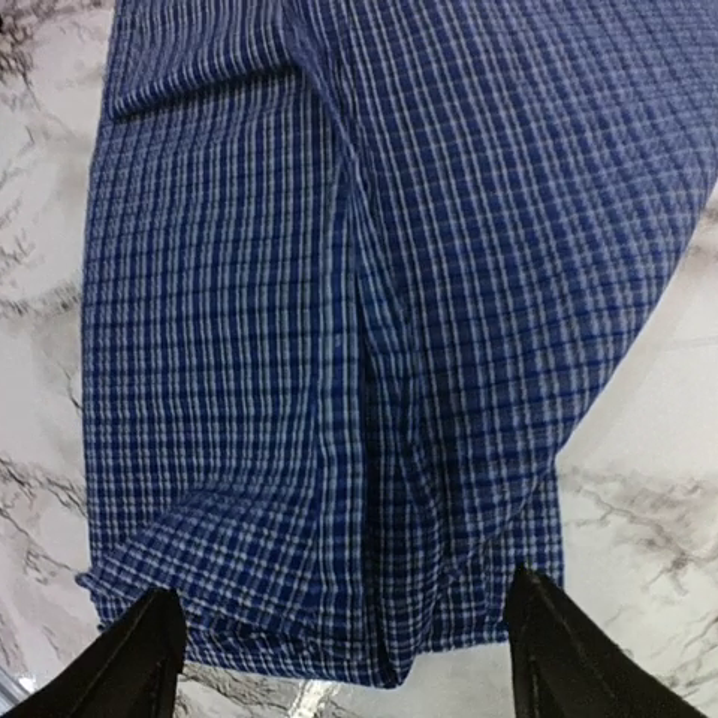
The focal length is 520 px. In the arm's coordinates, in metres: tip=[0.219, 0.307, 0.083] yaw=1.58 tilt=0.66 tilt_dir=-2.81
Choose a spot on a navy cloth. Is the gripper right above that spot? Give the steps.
Navy cloth: pixel (392, 225)
Going straight down, the gripper lands at: (370, 565)
Offset right in the picture ≈ 0.008 m
Offset up in the picture ≈ 0.103 m
Picture right, in the arm's axes = (cos(yaw), sin(yaw)) = (cos(1.58), sin(1.58)) = (-0.009, 1.000)
Picture up, in the arm's axes = (-sin(yaw), cos(yaw)) = (-1.000, -0.009)
Move = offset right × picture right + offset up × picture up = 0.008 × (-0.009, 1.000) + 0.103 × (-1.000, -0.009) = (-0.103, 0.007) m
Goal = tip + move = (0.219, 0.307) + (-0.103, 0.007) = (0.116, 0.314) m
Length of the move = √((-0.103)² + 0.007²) = 0.103 m
Lined up (within 0.02 m)? 0.103 ≥ 0.02, so no
